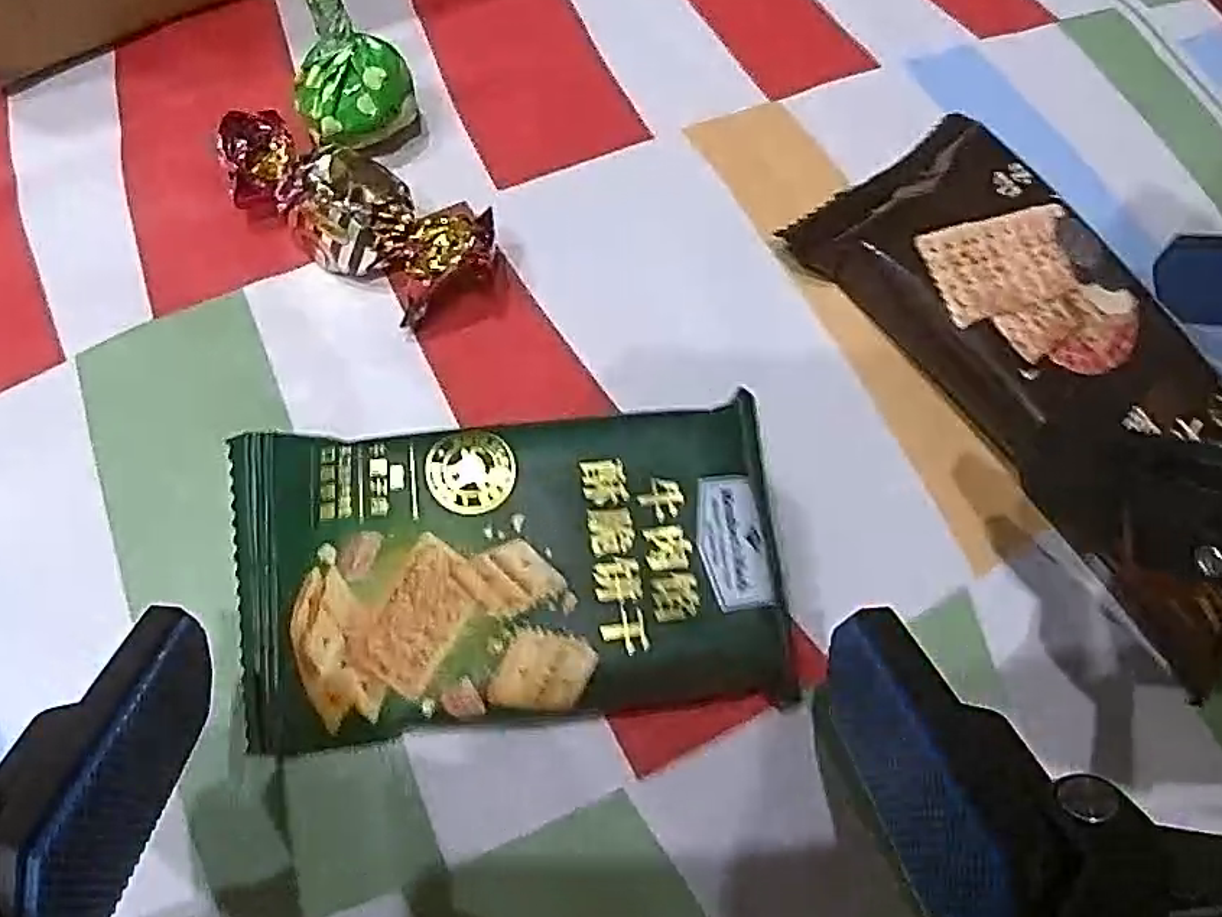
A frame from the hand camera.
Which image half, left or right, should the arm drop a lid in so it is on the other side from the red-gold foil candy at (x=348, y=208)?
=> right
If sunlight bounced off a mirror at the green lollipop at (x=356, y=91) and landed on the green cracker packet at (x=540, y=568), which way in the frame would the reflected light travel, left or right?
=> right
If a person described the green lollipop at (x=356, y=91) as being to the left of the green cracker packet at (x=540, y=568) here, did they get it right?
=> yes
